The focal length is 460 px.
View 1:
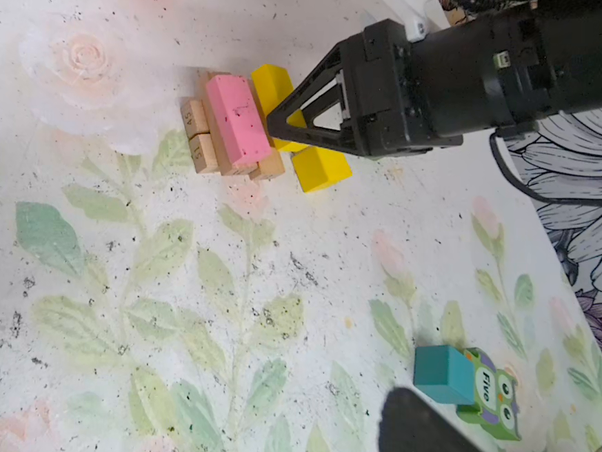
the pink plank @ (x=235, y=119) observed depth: 32.1 cm
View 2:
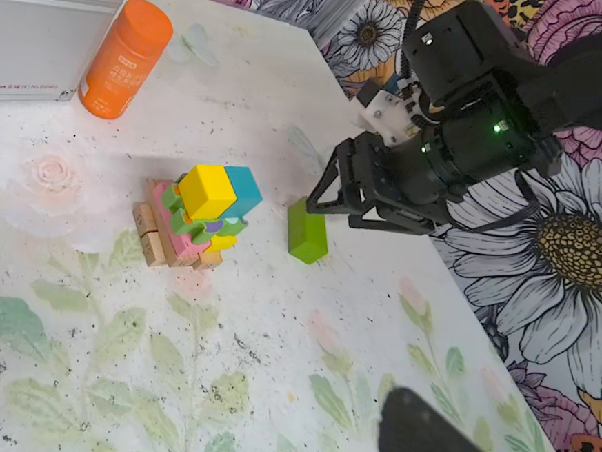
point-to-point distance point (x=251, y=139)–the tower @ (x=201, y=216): 24.4 cm
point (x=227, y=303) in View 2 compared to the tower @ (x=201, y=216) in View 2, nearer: the tower @ (x=201, y=216) in View 2
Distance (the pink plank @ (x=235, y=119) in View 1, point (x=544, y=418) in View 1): 41.6 cm
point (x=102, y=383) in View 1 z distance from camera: 25.5 cm
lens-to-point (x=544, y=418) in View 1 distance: 55.2 cm
